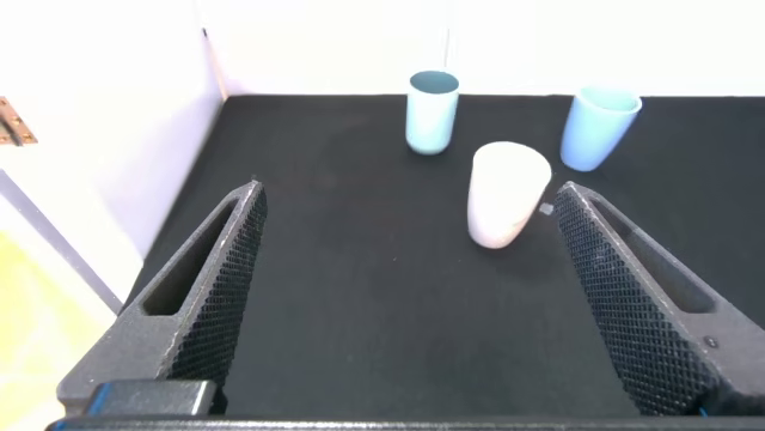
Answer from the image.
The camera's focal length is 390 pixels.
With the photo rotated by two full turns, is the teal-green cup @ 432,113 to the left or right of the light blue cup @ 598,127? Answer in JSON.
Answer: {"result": "left"}
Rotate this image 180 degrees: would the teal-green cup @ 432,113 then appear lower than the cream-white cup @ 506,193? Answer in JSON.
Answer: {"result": "yes"}
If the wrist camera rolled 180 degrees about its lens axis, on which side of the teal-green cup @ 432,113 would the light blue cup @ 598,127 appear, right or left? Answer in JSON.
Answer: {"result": "left"}
